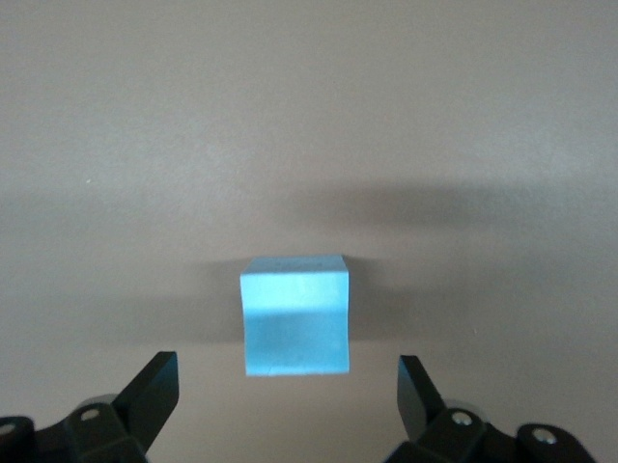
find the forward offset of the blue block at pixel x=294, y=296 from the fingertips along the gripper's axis Close to 42 millimeters.
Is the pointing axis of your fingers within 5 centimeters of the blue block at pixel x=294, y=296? yes
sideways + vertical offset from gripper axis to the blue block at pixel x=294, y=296 Move the gripper 1 millimeter to the right and 26 millimeters up.
